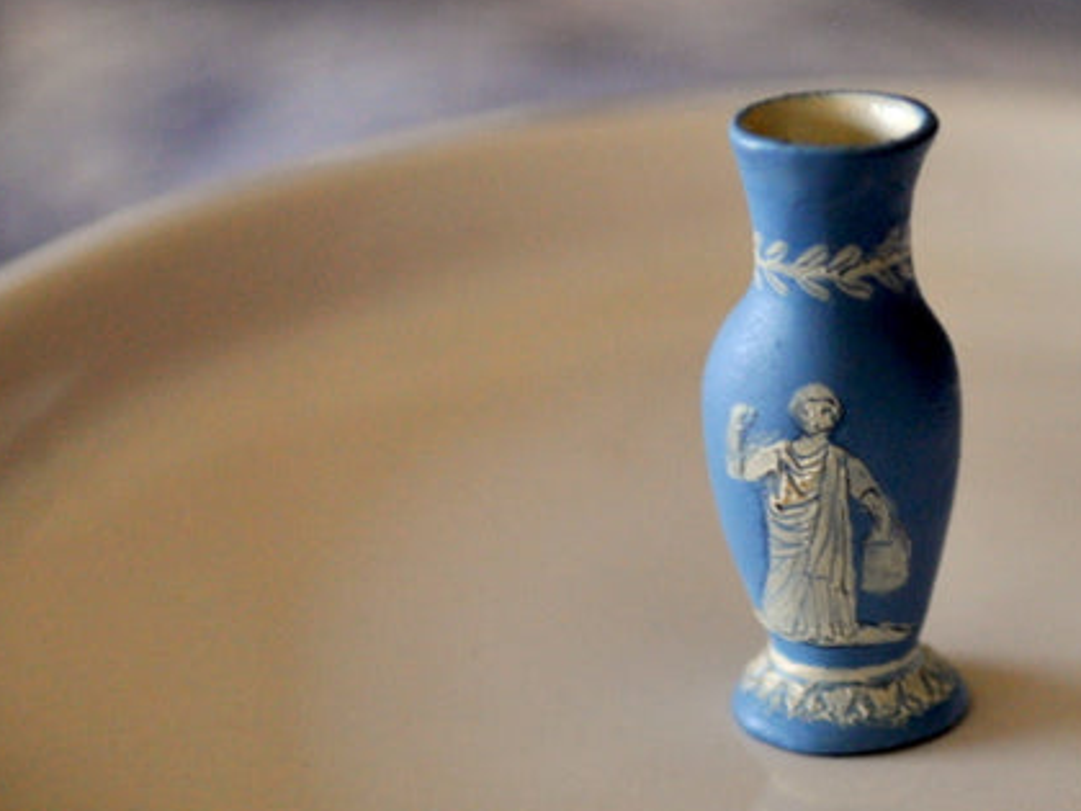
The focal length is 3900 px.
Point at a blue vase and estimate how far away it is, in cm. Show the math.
Location: (835, 428)
Endpoints: (824, 91), (845, 750)
Apparent size = √((845 − 824)² + (750 − 91)²) = 659 px
Actual size ≈ 1.9 cm
Distance from the camera = focal length × actual size / apparent size = 3900 × 1.9 / 659 = 11.2 cm
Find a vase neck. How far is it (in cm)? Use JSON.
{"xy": [830, 194], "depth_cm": 10.9}
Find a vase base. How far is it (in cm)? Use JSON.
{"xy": [850, 704], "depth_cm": 11.6}
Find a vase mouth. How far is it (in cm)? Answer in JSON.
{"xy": [837, 122], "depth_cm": 11.4}
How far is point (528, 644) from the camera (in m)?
0.12
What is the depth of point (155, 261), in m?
0.14
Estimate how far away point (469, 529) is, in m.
0.13
